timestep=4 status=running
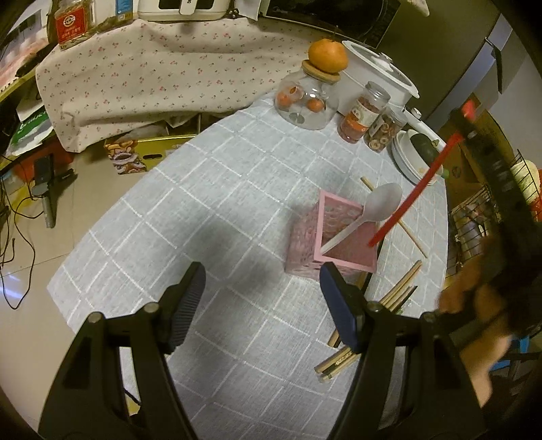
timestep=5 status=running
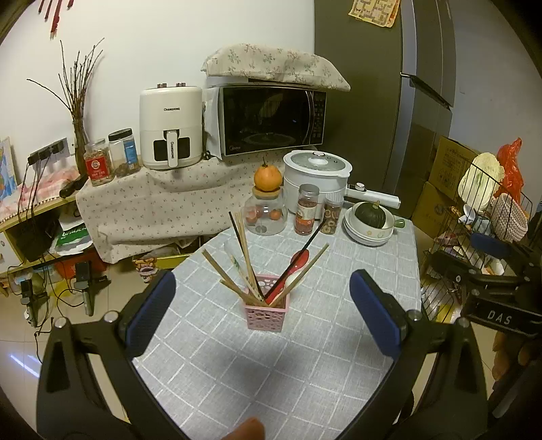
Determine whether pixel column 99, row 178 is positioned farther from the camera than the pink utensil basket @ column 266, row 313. Yes.
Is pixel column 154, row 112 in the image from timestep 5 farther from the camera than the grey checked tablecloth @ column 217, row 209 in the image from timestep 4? Yes.
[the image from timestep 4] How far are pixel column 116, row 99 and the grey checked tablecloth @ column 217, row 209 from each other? 42.4 cm.
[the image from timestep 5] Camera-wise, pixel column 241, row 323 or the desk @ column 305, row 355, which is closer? The desk @ column 305, row 355.
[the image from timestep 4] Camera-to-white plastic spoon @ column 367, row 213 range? 21.4 cm.
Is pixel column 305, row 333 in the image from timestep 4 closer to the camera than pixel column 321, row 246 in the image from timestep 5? Yes.
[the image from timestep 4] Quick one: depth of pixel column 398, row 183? 41.9 cm.
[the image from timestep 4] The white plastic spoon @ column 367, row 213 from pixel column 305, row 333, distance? 17.1 cm.
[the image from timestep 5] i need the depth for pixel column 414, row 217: 108.2 cm.
